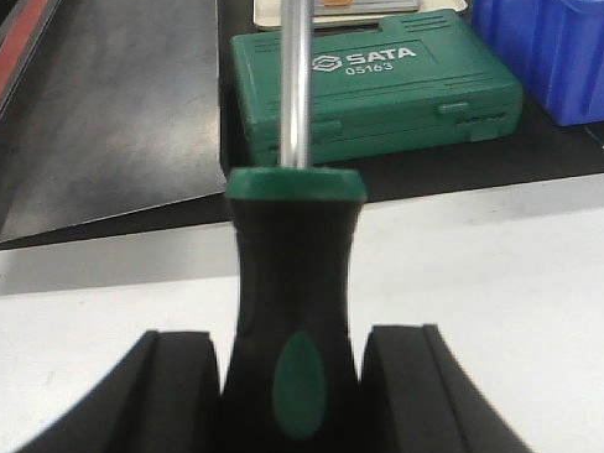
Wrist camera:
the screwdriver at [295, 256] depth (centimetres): 10.3
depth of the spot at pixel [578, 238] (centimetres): 69.3
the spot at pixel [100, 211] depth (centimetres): 66.9
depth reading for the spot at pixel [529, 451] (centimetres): 8.6
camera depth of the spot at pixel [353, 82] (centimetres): 76.7
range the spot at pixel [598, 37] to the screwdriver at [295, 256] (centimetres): 72.9
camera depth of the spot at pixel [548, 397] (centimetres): 54.5
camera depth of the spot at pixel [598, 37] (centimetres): 70.8
